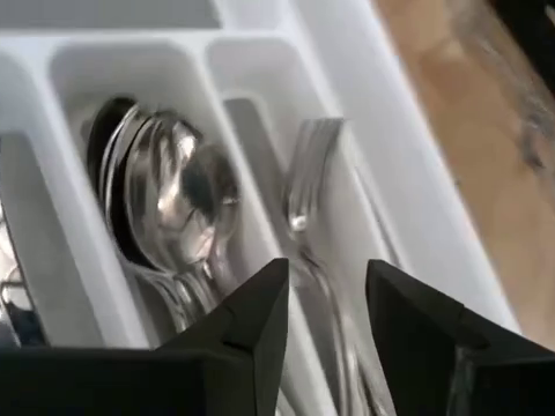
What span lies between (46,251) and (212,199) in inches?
2.61

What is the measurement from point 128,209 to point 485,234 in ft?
0.93

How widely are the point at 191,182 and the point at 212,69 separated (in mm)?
64

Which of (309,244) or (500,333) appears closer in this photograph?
(500,333)

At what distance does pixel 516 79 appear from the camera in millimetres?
416

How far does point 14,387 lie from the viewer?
0.04m

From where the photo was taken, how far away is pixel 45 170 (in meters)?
0.15

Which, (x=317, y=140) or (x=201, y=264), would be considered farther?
(x=317, y=140)

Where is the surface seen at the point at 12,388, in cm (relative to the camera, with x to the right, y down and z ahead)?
(-2.6, 1.7, 3.6)

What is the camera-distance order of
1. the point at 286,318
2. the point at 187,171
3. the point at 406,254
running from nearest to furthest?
the point at 286,318 → the point at 187,171 → the point at 406,254

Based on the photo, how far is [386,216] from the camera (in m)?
0.24

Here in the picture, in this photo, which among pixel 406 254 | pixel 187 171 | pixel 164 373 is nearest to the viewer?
pixel 164 373

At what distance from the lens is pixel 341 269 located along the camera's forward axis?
19.8 cm

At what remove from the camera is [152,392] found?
1.39 inches

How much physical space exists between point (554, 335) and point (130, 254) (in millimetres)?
358

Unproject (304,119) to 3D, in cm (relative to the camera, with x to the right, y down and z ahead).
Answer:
(1.4, -4.6, 19.6)

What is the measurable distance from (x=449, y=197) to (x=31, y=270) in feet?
0.68

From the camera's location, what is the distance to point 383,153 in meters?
0.24

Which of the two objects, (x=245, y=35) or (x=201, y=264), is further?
(x=245, y=35)

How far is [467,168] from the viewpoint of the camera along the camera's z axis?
321 mm

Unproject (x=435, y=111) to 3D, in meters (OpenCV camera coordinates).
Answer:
(0.135, -0.083, 0.319)

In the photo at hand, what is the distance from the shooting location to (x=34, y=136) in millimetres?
144

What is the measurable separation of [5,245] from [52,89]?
60 millimetres
